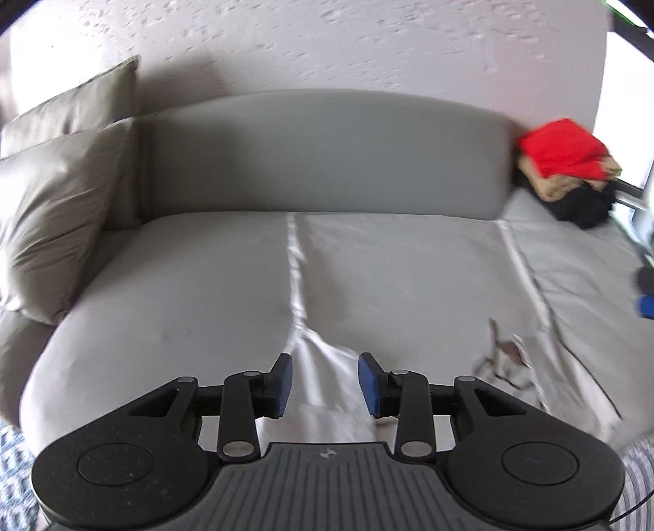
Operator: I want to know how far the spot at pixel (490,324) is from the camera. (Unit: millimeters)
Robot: 352 mm.
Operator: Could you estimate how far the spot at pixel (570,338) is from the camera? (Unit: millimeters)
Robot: 319 mm.
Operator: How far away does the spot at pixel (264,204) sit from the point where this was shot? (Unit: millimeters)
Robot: 612 mm.
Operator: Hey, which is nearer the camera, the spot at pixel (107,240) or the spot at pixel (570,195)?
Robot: The spot at pixel (570,195).
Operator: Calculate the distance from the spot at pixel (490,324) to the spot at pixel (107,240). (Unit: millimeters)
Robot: 729 mm.
